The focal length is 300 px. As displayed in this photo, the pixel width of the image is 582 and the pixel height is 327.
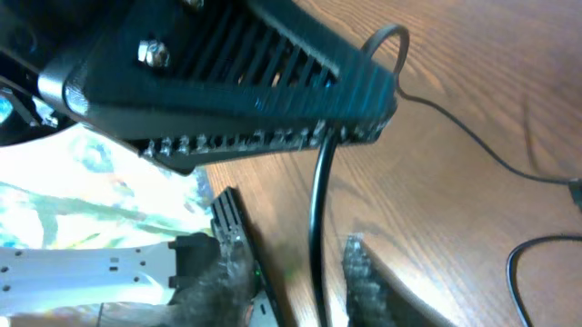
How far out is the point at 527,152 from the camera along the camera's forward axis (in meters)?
0.331

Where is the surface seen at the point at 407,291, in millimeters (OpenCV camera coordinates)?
(143, 154, 350)

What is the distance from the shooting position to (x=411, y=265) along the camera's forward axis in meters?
0.358

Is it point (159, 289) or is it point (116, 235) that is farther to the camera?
point (116, 235)

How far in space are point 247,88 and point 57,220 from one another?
1153mm

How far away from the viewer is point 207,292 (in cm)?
6.3

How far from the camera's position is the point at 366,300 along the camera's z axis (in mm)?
71

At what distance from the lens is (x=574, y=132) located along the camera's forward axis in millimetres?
313

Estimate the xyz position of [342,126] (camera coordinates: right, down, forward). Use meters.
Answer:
(0.015, -0.010, 0.083)

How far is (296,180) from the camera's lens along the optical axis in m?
0.526

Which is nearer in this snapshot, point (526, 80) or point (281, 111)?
point (281, 111)

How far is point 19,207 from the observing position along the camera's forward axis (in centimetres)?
85.6

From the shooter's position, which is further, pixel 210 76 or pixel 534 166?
pixel 534 166

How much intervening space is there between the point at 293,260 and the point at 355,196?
0.461ft

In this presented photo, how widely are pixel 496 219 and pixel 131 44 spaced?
14.97 inches

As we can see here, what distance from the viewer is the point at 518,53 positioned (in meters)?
0.380

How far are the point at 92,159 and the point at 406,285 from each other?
2.909 ft
